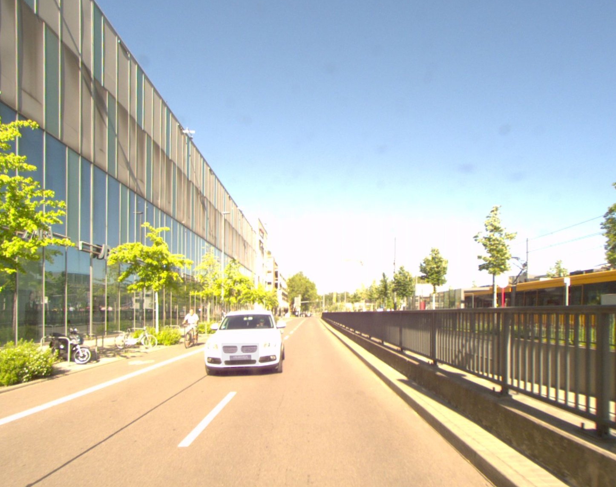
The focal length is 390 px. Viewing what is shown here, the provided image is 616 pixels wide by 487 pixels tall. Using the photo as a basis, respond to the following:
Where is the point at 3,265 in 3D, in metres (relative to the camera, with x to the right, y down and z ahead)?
(-7.48, 0.57, 9.63)

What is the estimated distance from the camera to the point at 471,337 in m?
5.06

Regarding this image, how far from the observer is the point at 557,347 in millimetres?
3215

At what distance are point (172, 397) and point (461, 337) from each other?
5695mm

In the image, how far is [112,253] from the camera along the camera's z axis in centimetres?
1832

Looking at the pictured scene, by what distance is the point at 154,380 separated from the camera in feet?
31.2

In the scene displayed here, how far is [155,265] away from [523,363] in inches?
696

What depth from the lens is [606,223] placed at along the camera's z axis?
52937 millimetres

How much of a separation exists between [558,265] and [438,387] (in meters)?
41.1

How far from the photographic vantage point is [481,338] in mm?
4663

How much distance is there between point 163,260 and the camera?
61.5ft

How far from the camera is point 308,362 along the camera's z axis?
40.0 feet

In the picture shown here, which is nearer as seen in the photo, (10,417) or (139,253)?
(10,417)

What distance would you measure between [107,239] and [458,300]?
75.2ft

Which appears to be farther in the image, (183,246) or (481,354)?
(183,246)

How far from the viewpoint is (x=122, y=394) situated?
7938 mm

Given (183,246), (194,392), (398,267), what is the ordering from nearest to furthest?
(194,392) → (183,246) → (398,267)

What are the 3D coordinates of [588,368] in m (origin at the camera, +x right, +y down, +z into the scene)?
(2.21, 0.98, 2.90)

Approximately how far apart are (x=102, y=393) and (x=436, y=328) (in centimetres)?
716

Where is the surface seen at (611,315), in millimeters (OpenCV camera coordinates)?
(10445, 2500, 13016)

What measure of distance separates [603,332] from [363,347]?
1193 cm

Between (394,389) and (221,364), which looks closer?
(394,389)

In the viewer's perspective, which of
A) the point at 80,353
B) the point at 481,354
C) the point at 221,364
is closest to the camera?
the point at 481,354
